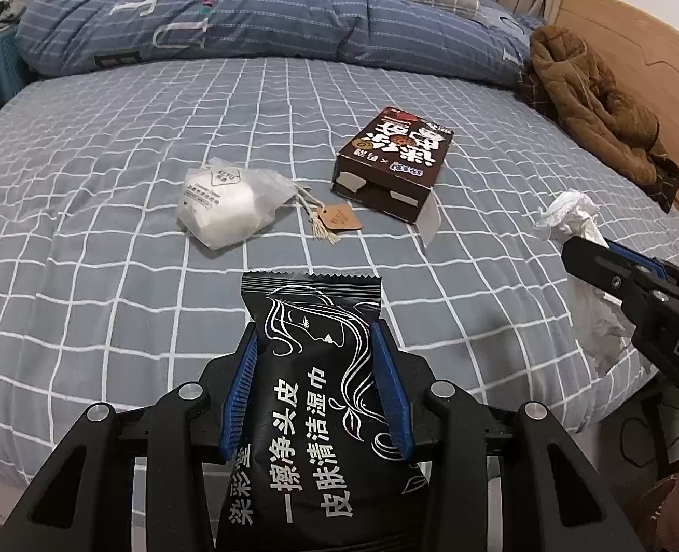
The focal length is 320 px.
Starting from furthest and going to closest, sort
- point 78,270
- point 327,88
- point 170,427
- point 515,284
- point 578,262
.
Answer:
1. point 327,88
2. point 515,284
3. point 78,270
4. point 578,262
5. point 170,427

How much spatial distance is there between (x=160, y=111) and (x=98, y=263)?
32.3 cm

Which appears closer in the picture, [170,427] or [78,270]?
[170,427]

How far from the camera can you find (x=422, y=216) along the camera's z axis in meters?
0.278

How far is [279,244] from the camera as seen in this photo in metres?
0.252

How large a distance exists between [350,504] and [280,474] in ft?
0.062

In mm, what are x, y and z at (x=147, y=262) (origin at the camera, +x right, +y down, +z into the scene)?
(-147, -8, 213)

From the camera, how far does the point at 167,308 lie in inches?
7.68

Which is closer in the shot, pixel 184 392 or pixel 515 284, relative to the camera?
pixel 184 392

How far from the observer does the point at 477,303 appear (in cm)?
23.4

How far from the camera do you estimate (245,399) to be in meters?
0.083

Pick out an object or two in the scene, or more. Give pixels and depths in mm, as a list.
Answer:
- grey checked bed (85, 227): 218 mm
- white plastic bag (230, 209): 232 mm
- dark brown box (393, 167): 265 mm
- black wet-wipe packet (318, 414): 85 mm
- crumpled white tissue (572, 217): 115 mm
- brown paper tag (342, 218): 280 mm

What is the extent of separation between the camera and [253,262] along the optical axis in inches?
9.38

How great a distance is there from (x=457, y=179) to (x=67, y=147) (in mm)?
533

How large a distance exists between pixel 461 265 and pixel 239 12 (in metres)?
0.729

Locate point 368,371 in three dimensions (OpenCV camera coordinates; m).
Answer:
(0.010, 0.032, 0.102)

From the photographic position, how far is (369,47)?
64.5 centimetres

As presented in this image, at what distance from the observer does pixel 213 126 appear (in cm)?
36.5
